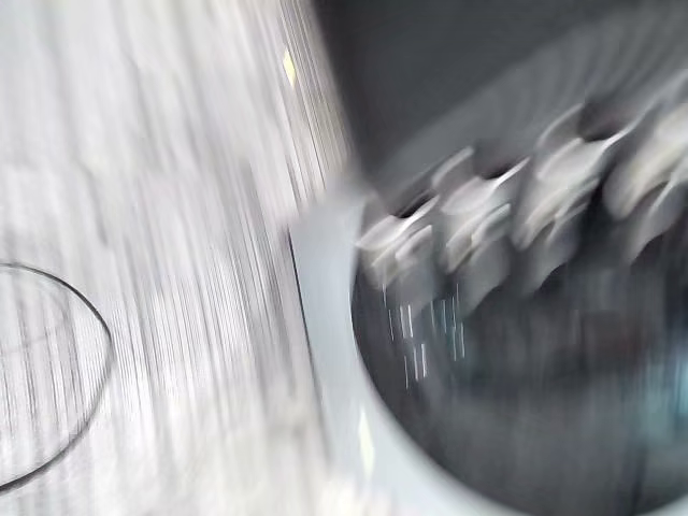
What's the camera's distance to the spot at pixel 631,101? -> 21.0 cm
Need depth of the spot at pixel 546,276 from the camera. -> 23.7 cm
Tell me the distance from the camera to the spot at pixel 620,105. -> 21.2 cm
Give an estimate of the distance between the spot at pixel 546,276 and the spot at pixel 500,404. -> 9.4 cm
